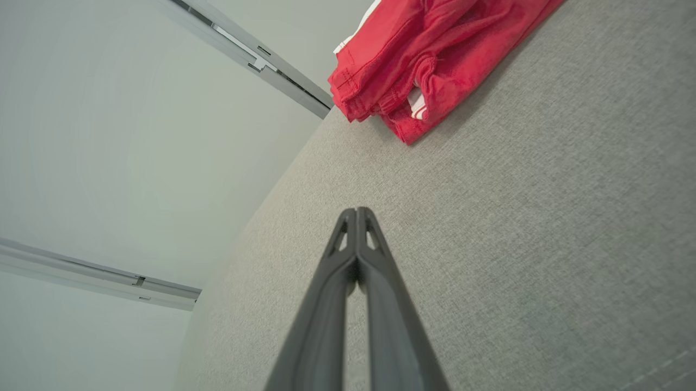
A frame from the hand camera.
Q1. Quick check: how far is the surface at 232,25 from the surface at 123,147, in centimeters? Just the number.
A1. 40.3

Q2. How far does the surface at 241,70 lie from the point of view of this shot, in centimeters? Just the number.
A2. 63.9

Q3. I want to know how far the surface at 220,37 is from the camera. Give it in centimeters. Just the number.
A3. 58.9

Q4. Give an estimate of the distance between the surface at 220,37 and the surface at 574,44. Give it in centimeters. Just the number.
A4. 65.5

